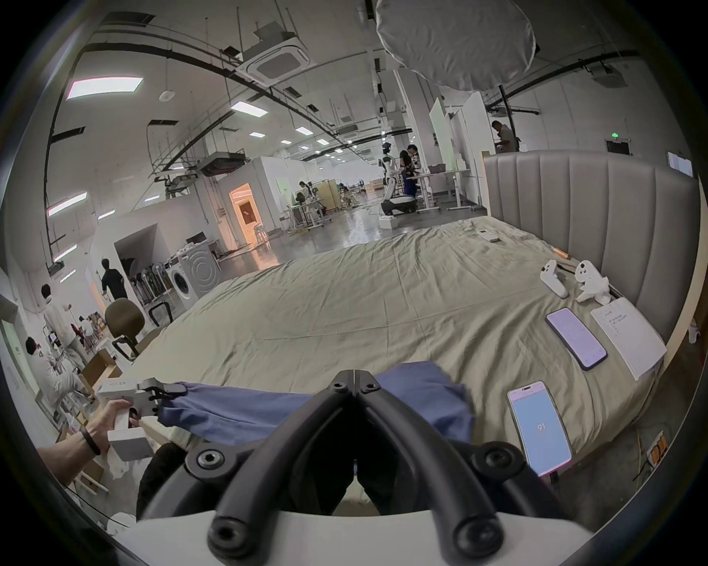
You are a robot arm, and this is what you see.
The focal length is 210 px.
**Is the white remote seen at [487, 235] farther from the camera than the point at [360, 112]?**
no

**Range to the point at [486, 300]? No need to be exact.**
0.5 m.

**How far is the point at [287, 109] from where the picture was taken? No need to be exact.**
Its depth is about 5.4 m.

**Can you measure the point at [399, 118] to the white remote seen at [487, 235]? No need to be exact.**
My estimate is 7.6 m.

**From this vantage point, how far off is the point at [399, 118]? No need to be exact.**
About 5.8 m from the camera.

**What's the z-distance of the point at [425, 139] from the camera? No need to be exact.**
Somewhere near 4.6 m.

